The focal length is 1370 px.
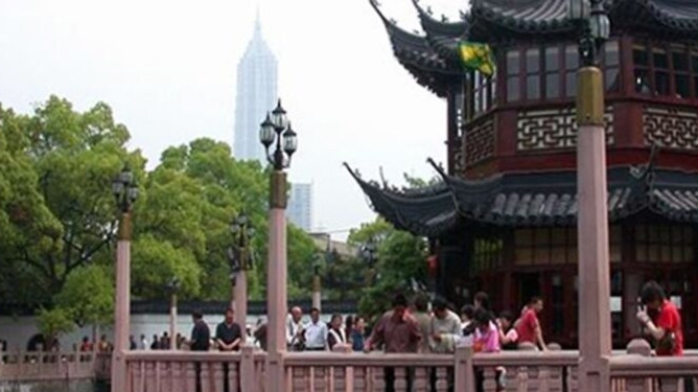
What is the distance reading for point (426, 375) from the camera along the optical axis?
12.9 meters

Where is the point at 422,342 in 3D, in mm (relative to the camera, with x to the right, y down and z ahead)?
(711, 1410, 13247)

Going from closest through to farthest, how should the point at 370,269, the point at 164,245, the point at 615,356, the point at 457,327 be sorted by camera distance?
the point at 615,356 → the point at 457,327 → the point at 370,269 → the point at 164,245

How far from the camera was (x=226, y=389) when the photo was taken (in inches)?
657

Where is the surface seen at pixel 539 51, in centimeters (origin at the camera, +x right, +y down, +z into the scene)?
(323, -244, 2310)

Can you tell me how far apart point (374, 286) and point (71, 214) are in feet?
61.6

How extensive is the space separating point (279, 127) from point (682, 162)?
10.2 metres

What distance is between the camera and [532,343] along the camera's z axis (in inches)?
564

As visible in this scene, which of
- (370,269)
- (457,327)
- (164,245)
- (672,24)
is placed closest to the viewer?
(457,327)

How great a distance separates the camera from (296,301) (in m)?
62.2

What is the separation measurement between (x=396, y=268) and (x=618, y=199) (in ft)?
40.9

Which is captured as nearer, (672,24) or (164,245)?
(672,24)

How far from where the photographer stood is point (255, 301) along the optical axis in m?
61.0

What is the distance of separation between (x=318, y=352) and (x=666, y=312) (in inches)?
152

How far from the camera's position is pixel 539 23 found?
22.6 meters

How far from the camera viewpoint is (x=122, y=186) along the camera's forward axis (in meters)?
19.3

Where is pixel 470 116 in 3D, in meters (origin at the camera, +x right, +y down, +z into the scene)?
(2.21, -1.44, 24.81)

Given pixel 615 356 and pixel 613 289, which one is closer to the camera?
pixel 615 356

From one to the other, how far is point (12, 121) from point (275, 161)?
108 feet

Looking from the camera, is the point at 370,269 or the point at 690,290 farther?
the point at 370,269

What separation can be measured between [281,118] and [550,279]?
891 centimetres

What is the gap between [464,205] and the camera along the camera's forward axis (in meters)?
22.8

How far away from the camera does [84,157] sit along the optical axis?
162 ft
